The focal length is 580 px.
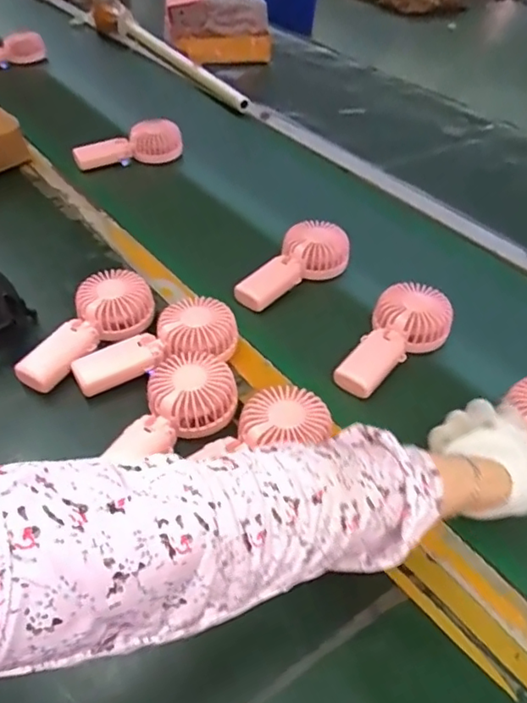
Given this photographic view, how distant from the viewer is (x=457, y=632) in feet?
1.450

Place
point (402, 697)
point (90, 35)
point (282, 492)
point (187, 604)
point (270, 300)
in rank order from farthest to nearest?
point (90, 35)
point (270, 300)
point (402, 697)
point (282, 492)
point (187, 604)

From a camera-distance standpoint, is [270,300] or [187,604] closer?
[187,604]

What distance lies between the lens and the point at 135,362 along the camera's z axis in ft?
1.967

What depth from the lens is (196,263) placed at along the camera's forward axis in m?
1.113

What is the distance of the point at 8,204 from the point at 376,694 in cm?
77.6

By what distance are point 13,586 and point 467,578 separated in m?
0.387

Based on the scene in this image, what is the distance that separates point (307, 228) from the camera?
30.84 inches

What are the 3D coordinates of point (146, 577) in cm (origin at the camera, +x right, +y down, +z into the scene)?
(-5.4, 10.3, 25.5)

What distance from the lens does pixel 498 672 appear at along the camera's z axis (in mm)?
423

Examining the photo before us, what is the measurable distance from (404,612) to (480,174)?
2.754 ft

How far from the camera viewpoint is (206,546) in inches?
11.08

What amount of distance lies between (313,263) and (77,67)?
89.9cm

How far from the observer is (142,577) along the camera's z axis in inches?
9.98

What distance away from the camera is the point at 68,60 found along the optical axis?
1.325 m

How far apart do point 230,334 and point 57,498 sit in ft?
1.327

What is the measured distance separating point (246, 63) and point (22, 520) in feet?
4.224

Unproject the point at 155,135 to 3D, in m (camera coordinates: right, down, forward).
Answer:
(-0.179, -0.350, 0.965)

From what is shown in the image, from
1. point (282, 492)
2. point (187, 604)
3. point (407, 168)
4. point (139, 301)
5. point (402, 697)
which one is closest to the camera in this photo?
point (187, 604)

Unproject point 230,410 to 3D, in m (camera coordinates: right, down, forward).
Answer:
(-0.033, 0.058, 0.566)

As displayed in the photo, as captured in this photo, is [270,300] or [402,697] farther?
[270,300]

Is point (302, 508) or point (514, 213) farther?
point (514, 213)

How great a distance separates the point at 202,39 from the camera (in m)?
1.329
